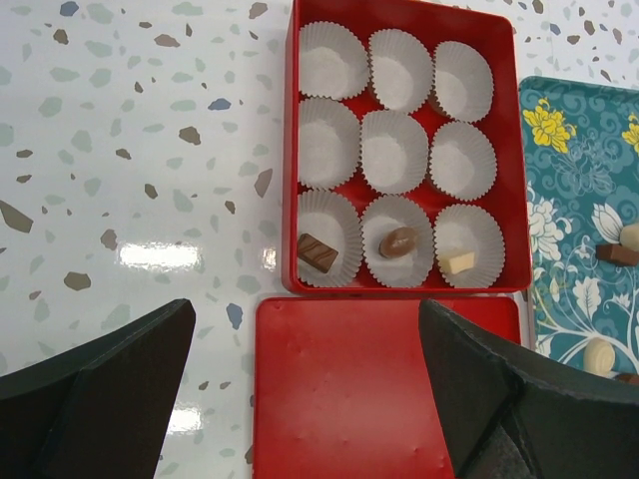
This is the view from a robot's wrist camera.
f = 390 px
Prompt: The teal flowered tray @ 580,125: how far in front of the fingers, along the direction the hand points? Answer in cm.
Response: 29.8 cm

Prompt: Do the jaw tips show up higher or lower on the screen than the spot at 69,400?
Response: higher

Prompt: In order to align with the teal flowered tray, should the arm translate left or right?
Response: right

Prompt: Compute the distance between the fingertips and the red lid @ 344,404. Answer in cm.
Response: 21.7 cm

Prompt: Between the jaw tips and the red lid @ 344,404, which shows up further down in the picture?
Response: the red lid @ 344,404

